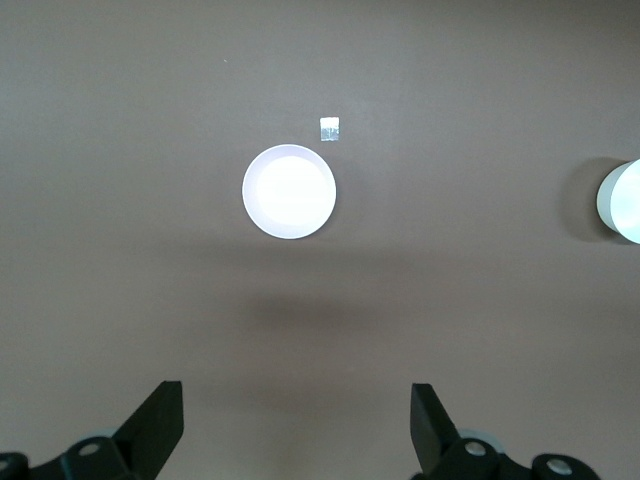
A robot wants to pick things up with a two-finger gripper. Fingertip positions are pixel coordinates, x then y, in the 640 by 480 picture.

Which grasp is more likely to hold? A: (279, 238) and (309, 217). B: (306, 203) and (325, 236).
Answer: B

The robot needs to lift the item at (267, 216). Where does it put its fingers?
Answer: [[306, 208], [327, 228]]

